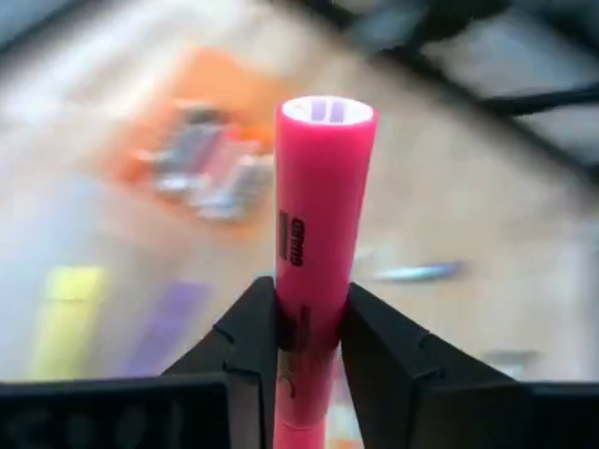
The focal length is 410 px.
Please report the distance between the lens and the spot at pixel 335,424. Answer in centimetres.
32.9 centimetres

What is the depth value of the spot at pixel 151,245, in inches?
13.5 inches

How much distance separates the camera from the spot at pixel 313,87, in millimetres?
526 millimetres

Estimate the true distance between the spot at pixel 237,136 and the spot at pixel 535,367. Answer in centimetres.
39.9 centimetres

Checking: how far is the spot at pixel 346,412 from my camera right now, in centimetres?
33.6 centimetres

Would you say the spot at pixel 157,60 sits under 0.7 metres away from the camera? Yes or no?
yes

